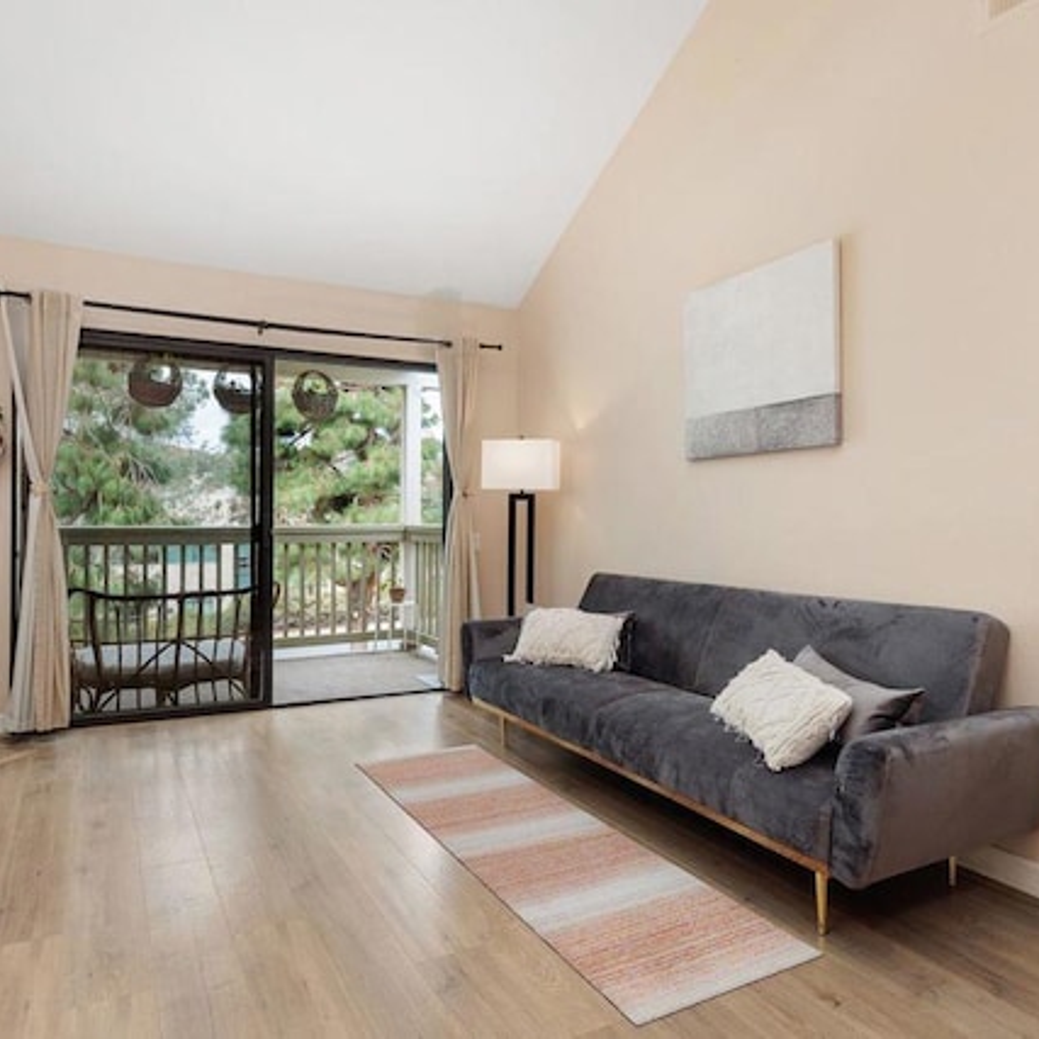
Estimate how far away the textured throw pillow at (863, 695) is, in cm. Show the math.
Edge pixels: (791, 659), (917, 708)
Actual size ≈ 38.1 cm
Size in the image = √((917 - 791)² + (708 - 659)²) = 135 px
Focal length ≈ 750 px
Distance = focal length × actual size / size in the image = 750 × 38.1 / 135 = 211.7 cm
